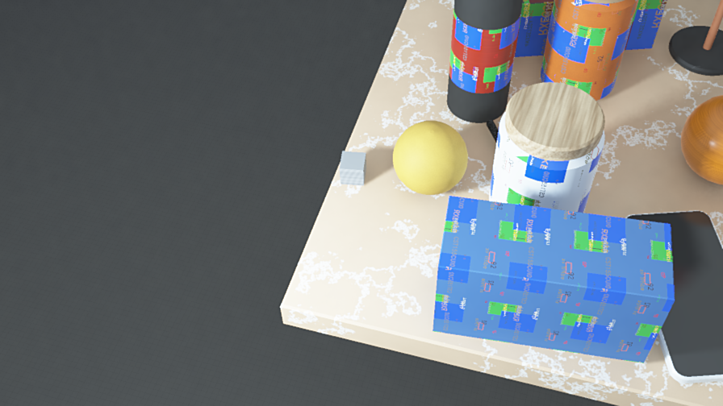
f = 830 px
the block at (353, 168) z-depth: 753 millimeters
the box at (553, 279) to the block at (353, 168) dist: 234 millimeters
the box at (553, 279) distance from viewpoint: 589 millimeters
greater camera distance (the spot at pixel (153, 163), the phone at (695, 298)): the spot at pixel (153, 163)
straight-line distance the phone at (695, 298) to the jar at (548, 147): 177 millimeters
dist the spot at pixel (606, 155) to the spot at pixel (666, 309): 233 millimeters
the spot at pixel (510, 314) depth estimate: 628 millimeters
camera-to-spot at pixel (666, 309) distance: 587 millimeters
